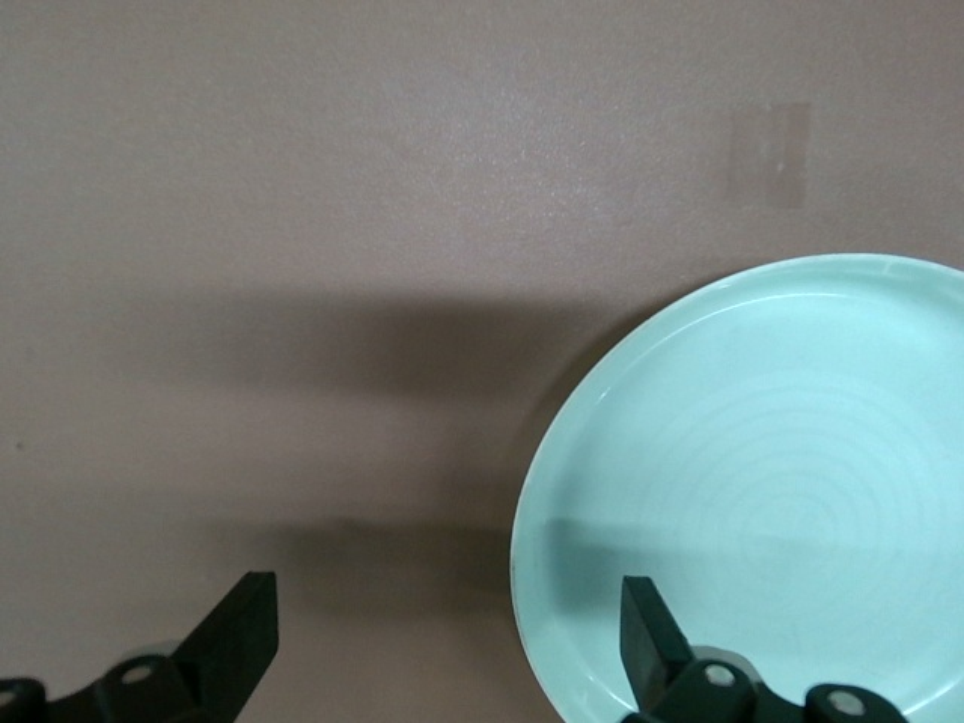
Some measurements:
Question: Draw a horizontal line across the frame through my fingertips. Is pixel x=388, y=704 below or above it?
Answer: Below

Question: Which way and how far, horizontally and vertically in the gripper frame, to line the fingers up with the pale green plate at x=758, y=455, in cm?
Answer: Right: 9.6 centimetres, up: 3.3 centimetres

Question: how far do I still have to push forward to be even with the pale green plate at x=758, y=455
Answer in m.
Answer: Approx. 0.023 metres

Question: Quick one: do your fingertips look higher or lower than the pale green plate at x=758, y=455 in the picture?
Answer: Lower

